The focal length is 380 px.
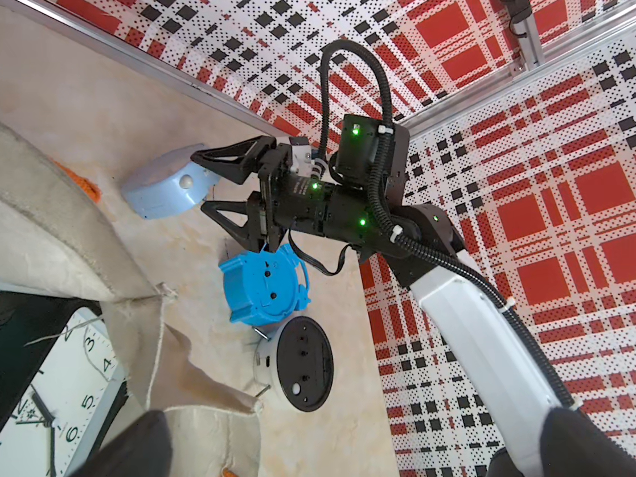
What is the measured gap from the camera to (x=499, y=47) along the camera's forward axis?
655 millimetres

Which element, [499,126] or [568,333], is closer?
[568,333]

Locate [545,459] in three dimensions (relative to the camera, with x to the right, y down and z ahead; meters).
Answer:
(0.056, 0.051, 0.093)

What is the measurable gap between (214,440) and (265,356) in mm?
218

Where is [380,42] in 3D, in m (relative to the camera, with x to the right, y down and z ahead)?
(0.107, -0.310, 0.620)

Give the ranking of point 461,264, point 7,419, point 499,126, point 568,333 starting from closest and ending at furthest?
point 7,419 → point 461,264 → point 568,333 → point 499,126

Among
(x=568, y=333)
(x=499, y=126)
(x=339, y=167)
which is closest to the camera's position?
(x=339, y=167)

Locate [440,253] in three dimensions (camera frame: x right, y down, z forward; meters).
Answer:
(0.107, 0.011, 0.322)

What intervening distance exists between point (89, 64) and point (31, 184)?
339 millimetres

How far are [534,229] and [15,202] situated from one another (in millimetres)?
728

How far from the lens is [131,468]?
0.09 m

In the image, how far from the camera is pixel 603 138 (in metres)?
0.62

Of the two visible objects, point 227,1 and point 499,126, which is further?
point 499,126

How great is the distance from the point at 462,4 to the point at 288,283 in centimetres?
48.0

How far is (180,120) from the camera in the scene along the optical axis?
1.832ft

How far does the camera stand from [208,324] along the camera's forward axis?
19.57 inches

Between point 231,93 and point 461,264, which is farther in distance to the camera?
point 231,93

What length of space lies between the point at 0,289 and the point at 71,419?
0.11 metres

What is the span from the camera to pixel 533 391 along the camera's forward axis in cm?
30.0

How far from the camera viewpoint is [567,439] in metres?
0.08

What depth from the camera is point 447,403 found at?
751mm

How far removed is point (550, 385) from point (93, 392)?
371 millimetres

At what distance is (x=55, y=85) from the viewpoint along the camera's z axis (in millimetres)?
431
